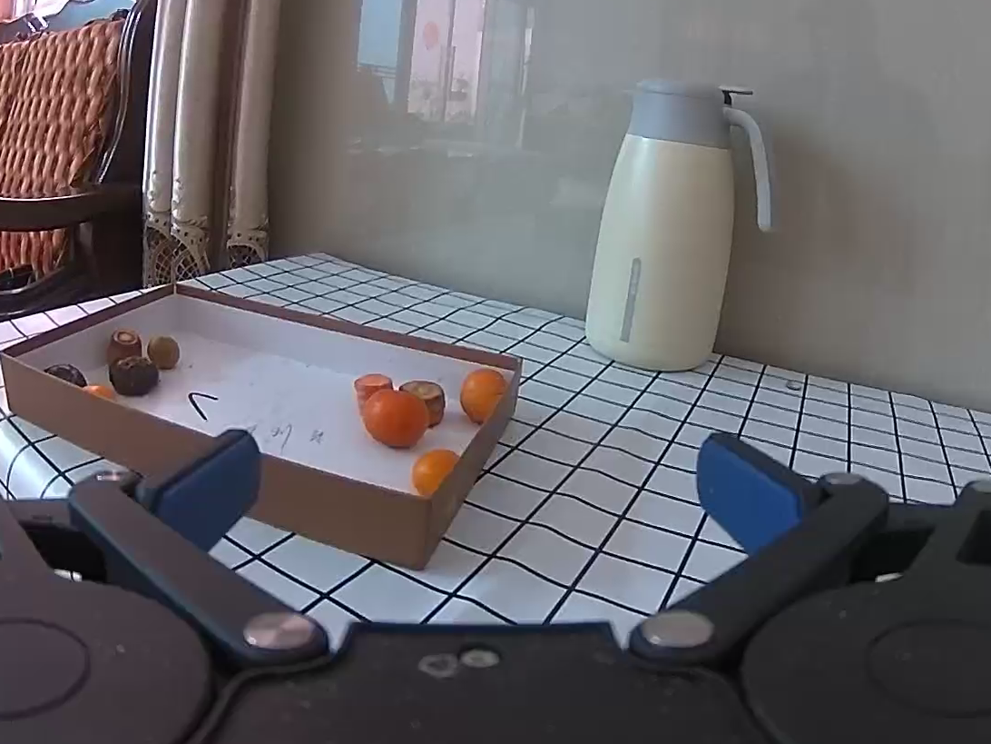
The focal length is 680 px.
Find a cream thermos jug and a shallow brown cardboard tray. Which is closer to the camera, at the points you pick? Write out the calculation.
Cream thermos jug: at (666, 228), depth ≈ 59.7 cm
Shallow brown cardboard tray: at (353, 505), depth ≈ 31.9 cm
Comparison: 31.9 < 59.7
Closer: shallow brown cardboard tray
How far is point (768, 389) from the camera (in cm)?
59.6
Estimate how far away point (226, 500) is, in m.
0.109
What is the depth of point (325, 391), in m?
0.505
